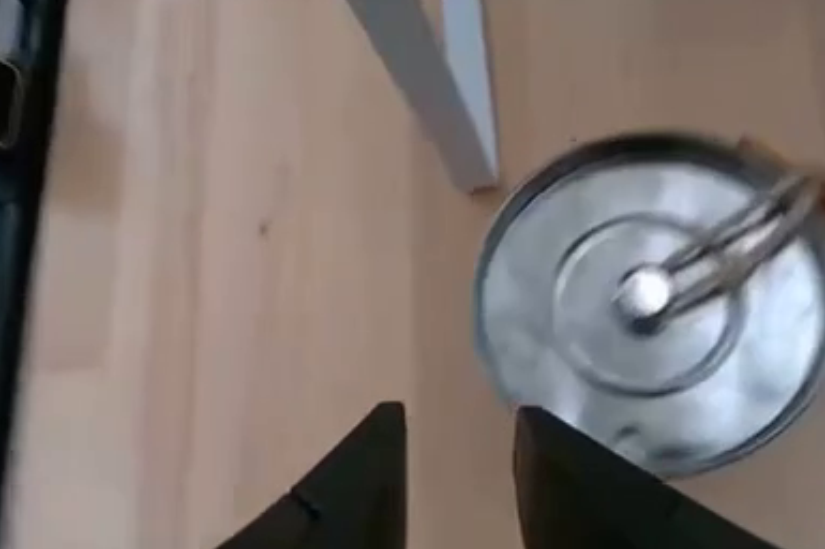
Am I, at my fingertips, closer than 3.8 cm to the metal tin near (635, 191)? No
